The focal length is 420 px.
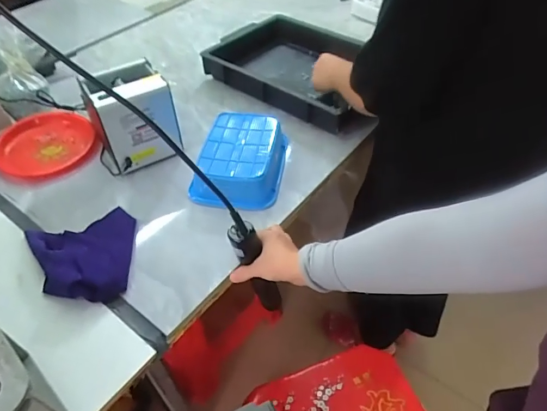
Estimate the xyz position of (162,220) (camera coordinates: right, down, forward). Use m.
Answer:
(-0.173, 0.023, 0.642)

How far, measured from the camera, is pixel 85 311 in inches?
21.40

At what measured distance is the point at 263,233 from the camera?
576mm

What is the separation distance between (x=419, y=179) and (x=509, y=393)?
0.45 m

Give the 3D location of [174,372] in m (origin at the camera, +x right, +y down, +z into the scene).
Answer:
(-0.266, 0.448, 1.114)

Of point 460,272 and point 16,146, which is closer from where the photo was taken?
point 460,272

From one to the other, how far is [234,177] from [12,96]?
454 mm

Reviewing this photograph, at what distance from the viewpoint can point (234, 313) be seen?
1.16m

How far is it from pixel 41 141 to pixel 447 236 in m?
0.72

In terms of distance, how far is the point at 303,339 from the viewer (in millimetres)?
1255

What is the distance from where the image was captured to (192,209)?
0.67m

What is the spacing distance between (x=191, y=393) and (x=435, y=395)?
2.474 feet

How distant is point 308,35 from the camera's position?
93.9cm

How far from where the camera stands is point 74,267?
0.55 meters

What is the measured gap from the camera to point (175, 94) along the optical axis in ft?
2.84

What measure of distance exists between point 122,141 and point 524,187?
0.58 metres

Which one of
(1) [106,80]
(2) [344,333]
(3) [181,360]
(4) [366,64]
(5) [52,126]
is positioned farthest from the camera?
(2) [344,333]

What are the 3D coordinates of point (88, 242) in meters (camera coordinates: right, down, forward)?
(-0.269, 0.054, 0.601)

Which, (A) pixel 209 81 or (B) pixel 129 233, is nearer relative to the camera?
(B) pixel 129 233

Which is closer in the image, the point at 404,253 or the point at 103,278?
the point at 404,253

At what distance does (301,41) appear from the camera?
96.5cm

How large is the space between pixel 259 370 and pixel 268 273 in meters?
0.78

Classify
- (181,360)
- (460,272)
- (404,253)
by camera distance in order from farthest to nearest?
(181,360)
(404,253)
(460,272)
